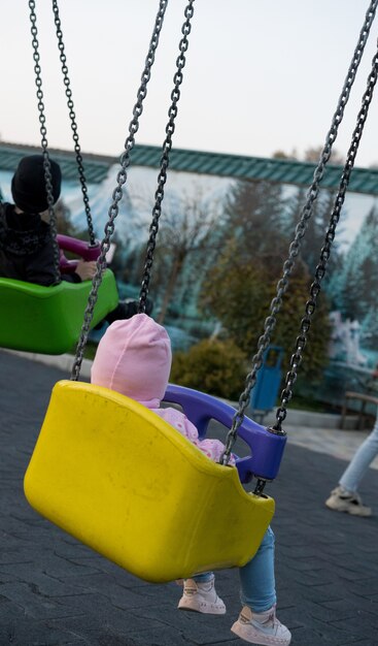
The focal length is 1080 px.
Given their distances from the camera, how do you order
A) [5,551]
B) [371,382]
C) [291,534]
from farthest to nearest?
[371,382] > [291,534] > [5,551]

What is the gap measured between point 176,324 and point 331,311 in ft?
7.90

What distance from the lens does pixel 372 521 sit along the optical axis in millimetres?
6699

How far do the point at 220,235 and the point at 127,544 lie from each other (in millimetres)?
13206

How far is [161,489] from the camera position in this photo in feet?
8.20

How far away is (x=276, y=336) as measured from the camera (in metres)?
13.6

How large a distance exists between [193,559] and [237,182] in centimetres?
1348

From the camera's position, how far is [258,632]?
3.08 metres

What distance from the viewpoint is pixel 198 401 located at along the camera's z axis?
3.26 metres

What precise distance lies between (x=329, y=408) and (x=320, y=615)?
33.1 ft

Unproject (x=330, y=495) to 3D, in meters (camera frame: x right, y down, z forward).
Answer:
(0.97, 1.18, 7.38)

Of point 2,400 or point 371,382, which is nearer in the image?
point 2,400

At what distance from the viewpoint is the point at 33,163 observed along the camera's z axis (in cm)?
446

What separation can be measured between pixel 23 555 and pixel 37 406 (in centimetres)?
466

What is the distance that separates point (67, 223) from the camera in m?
17.2

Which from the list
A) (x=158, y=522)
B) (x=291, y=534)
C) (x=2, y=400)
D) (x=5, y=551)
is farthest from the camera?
(x=2, y=400)

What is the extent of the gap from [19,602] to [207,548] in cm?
108

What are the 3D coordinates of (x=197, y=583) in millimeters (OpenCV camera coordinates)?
(25, 798, 3303)

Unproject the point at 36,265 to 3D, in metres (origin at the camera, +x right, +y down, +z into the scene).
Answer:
(-0.61, -0.23, 4.32)

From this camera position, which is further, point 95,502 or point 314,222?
point 314,222

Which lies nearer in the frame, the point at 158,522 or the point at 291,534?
the point at 158,522

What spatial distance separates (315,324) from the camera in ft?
46.0

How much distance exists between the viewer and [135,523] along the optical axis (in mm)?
2545
